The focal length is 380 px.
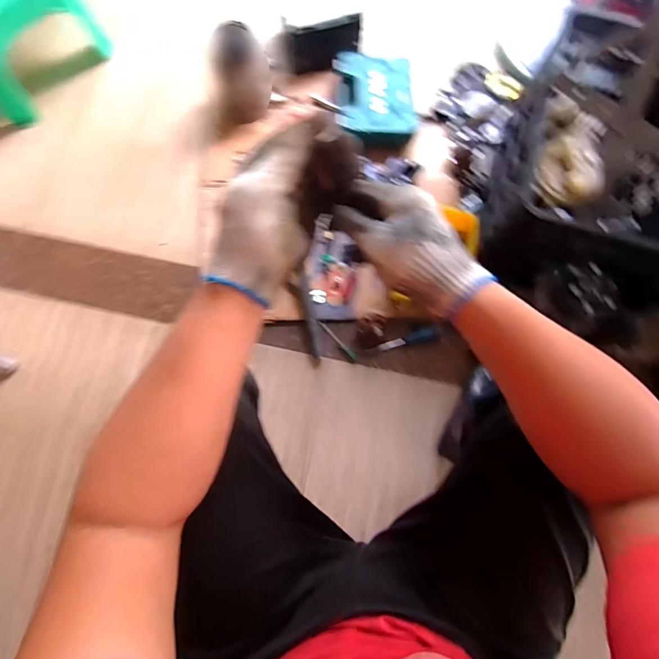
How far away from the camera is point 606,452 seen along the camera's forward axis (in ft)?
0.920

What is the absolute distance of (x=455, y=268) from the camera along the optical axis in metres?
0.292

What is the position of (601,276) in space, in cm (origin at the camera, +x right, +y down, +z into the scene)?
(52.3, -10.2, 73.3)

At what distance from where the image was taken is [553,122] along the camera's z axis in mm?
974

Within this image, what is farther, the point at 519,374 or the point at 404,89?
the point at 404,89

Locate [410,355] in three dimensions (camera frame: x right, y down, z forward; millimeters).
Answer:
(189, 60, 889)

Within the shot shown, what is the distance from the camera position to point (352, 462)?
2.755 feet

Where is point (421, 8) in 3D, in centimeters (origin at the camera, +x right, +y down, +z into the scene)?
(38.0, -131.9, 156.7)

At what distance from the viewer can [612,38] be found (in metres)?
0.794

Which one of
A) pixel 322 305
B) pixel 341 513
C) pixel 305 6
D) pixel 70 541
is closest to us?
pixel 70 541

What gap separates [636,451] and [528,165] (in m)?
0.647

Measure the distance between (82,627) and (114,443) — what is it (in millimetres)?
113

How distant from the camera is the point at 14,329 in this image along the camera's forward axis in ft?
2.837

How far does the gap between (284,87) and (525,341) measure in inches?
42.27

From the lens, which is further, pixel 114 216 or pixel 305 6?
pixel 305 6

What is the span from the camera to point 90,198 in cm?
97.6

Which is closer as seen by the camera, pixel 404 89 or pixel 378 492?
pixel 378 492

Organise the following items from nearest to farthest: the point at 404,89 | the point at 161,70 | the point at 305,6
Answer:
the point at 404,89
the point at 161,70
the point at 305,6

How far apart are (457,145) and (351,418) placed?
29.42 inches

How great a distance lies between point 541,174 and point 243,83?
739 millimetres

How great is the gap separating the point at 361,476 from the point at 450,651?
45.1 cm

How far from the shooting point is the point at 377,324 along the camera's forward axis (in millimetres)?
863

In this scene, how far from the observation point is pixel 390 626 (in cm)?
39.2
